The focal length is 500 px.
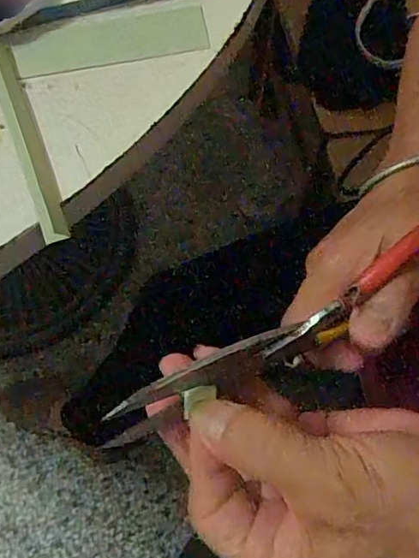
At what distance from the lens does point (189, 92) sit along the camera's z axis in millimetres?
318

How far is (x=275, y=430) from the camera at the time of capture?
0.637ft

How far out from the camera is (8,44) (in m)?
0.33

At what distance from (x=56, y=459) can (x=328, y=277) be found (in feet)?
2.63

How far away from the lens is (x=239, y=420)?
0.655 feet

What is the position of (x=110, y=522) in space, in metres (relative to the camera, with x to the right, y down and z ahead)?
(-0.160, 0.396, 0.872)

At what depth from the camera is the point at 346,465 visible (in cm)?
18.2

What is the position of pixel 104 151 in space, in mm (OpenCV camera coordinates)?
(-62, -79, 295)

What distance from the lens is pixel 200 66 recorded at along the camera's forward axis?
1.053 ft

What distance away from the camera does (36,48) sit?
33.0 cm

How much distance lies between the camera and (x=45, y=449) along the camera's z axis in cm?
92.4

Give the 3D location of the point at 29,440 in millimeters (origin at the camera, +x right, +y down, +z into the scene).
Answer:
(-316, 279, 930)

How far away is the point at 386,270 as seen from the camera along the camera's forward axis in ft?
0.70
